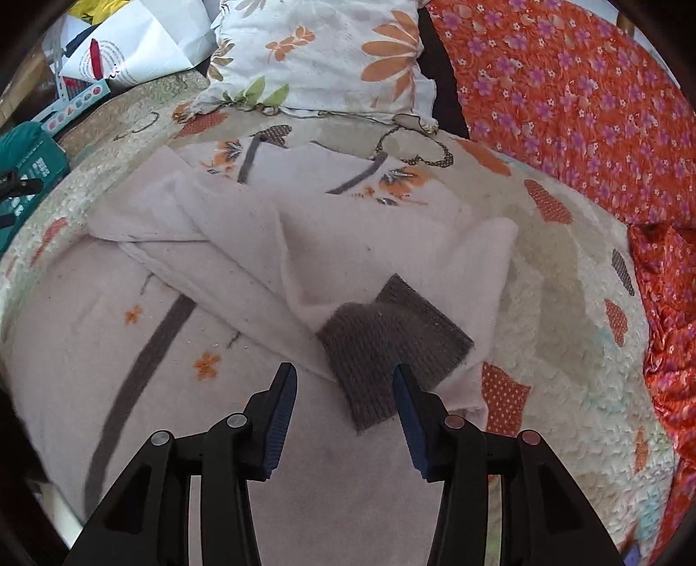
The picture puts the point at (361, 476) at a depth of 12.5 centimetres.
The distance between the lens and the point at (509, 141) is 34.5 centimetres.
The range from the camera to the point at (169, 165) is 27.3 centimetres.
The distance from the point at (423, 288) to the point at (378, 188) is 11.5 centimetres.
